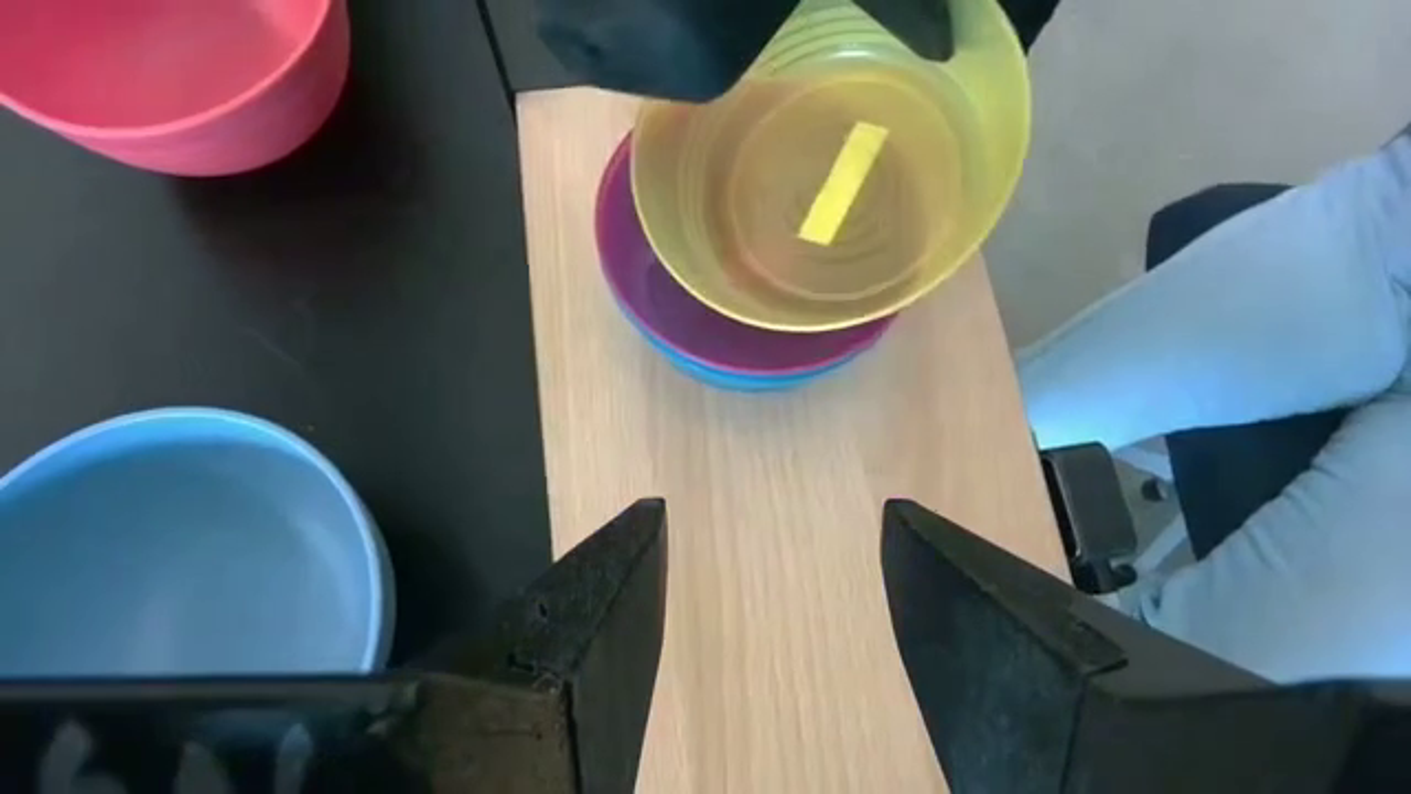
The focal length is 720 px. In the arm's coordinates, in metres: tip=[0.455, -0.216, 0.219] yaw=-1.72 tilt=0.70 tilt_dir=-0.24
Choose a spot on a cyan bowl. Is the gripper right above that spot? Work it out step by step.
Cyan bowl: at (739, 376)
Spot straight below the gripper: (710, 608)
Offset right in the image ≈ 0.010 m
Offset up in the image ≈ 0.082 m
Image right, in the arm's axes = (cos(yaw), sin(yaw)) = (cos(-1.72), sin(-1.72)) = (-0.149, -0.989)
Image up, in the arm's axes = (-sin(yaw), cos(yaw)) = (0.989, -0.149)
Move = offset right · image right + offset up · image up = 0.010 · (-0.149, -0.989) + 0.082 · (0.989, -0.149) = (0.080, -0.022) m
Target = tip + move = (0.455, -0.216) + (0.080, -0.022) = (0.535, -0.238) m
Distance to move = √(0.080² + (-0.022)²) = 0.083 m
Lined up (within 0.02 m)? 0.083 ≥ 0.02, so no
